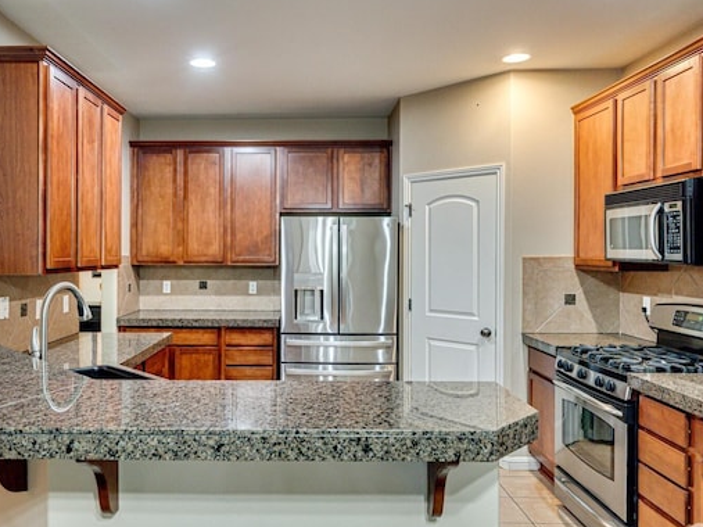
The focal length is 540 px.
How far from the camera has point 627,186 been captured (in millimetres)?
2956

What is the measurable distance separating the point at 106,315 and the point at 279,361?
1478 millimetres

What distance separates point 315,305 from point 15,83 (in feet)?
8.11

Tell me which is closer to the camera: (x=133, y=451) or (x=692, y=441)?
(x=133, y=451)

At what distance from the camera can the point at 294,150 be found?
184 inches

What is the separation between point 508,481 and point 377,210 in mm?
2370

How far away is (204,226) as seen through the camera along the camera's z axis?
15.5 feet

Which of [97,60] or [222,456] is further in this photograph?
[97,60]

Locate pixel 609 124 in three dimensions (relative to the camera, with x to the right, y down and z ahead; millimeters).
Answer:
(1513, -818, 3092)

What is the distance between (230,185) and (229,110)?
0.65m

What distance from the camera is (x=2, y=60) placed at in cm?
249

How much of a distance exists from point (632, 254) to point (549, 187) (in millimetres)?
866

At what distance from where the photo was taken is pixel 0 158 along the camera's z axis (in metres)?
2.51

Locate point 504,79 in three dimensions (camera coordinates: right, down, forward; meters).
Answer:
(1.03, -1.24, 3.58)

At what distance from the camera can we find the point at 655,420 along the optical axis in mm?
2217

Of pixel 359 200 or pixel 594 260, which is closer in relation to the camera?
pixel 594 260

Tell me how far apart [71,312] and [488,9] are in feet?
9.87

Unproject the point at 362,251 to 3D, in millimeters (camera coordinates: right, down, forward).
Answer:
(91, -94, 4261)

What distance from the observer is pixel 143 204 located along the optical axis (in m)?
4.74

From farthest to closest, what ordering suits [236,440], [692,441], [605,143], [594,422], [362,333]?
[362,333] → [605,143] → [594,422] → [692,441] → [236,440]

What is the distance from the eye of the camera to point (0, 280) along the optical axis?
2672 millimetres

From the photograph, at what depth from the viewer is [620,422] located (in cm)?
241

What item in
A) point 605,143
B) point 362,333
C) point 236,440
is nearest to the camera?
point 236,440
